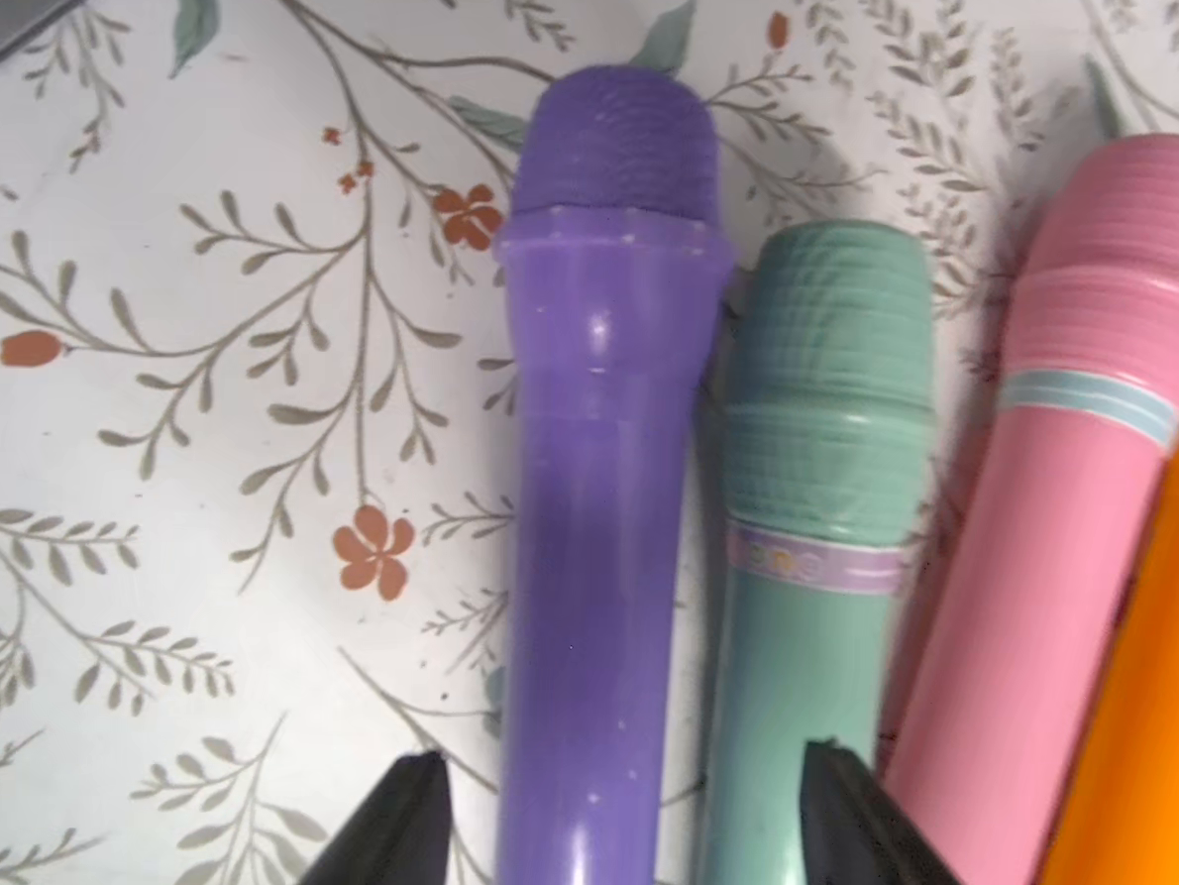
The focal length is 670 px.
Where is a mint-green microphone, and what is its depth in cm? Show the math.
Location: (832, 364)
Endpoints: (725, 608), (891, 619)
Size in pixels = sqrt((891 - 725)^2 + (619 - 608)^2) = 166 px
Actual size ≈ 3.4 cm
Distance = focal length * actual size / size in pixels = 670 * 3.4 / 166 = 13.7 cm
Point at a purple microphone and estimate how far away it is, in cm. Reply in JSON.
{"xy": [614, 252], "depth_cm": 11.7}
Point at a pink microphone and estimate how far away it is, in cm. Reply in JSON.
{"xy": [1117, 335], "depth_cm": 15.4}
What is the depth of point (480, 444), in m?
0.16
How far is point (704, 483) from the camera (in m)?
0.17
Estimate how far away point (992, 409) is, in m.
0.19
